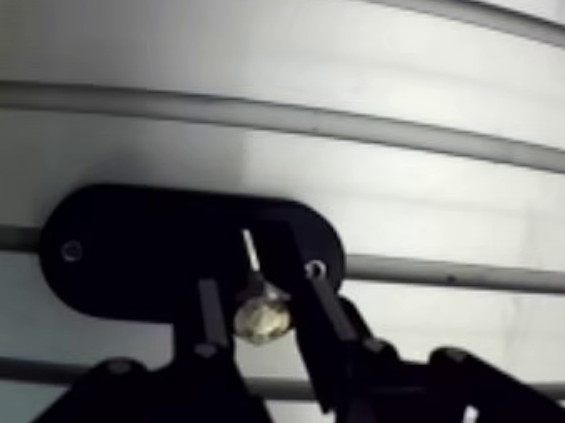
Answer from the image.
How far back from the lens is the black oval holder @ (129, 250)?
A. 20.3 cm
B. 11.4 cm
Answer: A
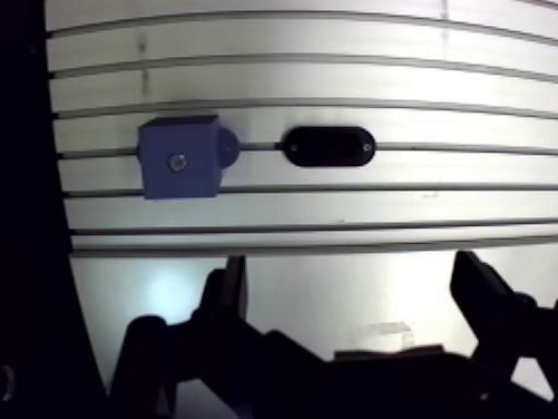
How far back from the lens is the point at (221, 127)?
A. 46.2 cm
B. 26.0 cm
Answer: A
